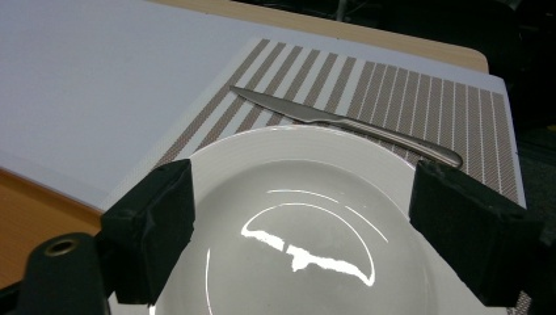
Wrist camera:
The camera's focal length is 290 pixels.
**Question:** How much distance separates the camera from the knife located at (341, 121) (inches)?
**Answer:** 10.7in or so.

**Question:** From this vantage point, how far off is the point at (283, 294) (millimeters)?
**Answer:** 178mm from the camera.

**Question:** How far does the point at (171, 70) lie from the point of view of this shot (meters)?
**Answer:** The point at (171, 70) sits about 0.331m away.

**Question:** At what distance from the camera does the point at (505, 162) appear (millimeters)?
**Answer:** Roughly 251mm from the viewpoint.

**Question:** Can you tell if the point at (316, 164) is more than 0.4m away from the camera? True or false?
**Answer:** False

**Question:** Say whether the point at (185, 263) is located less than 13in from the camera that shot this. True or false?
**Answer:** True

